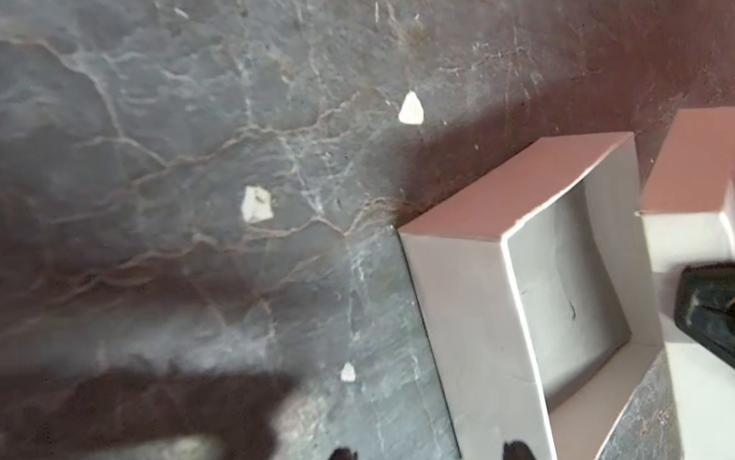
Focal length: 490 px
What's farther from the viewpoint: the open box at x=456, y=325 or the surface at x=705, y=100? the surface at x=705, y=100
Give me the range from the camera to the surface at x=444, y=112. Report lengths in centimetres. 13.5 cm
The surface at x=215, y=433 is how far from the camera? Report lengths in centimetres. 10.2 cm
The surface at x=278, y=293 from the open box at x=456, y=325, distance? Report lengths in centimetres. 4.5 cm
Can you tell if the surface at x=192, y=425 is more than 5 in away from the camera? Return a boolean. false
